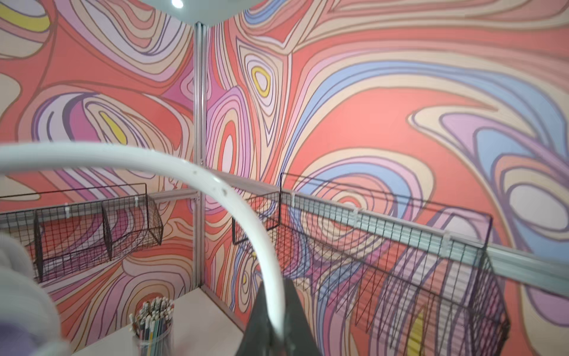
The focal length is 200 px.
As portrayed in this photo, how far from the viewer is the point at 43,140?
0.487 m

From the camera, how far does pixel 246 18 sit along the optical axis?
2.010ft

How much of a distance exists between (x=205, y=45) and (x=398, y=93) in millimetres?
680

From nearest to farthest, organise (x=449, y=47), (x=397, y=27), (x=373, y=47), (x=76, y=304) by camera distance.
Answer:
1. (x=449, y=47)
2. (x=397, y=27)
3. (x=373, y=47)
4. (x=76, y=304)

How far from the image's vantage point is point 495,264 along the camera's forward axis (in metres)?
0.270

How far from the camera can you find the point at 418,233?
12.70 inches

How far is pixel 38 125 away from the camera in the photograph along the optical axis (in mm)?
479

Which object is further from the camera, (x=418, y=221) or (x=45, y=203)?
(x=45, y=203)

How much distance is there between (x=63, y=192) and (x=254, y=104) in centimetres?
56.0

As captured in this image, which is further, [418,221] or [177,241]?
[177,241]

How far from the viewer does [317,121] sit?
0.488 m

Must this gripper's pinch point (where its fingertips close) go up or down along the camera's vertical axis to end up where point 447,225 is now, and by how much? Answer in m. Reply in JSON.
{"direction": "down", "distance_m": 0.024}

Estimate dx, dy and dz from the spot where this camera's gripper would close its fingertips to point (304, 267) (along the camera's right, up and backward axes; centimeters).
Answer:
(7.8, -17.4, -44.1)

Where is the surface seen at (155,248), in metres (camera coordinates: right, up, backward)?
(-0.434, -0.241, -0.725)

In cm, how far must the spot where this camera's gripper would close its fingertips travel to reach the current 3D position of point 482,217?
38.3

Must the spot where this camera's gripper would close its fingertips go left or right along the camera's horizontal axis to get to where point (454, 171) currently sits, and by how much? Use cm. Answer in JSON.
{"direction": "right", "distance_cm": 29.5}

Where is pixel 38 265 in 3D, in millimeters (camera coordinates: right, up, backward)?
(-530, -184, -446)

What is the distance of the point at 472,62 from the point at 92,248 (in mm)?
949

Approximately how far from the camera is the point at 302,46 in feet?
1.644

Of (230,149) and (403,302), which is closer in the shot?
(403,302)

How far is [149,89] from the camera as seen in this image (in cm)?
64.3

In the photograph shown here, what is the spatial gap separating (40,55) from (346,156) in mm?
747

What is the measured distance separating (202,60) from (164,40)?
129 mm

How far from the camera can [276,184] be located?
1.907 feet

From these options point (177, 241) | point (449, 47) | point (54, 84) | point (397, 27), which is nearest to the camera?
point (449, 47)

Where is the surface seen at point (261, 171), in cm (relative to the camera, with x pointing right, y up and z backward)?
(-4.1, 1.7, -61.4)

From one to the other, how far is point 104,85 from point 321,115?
23.80 inches
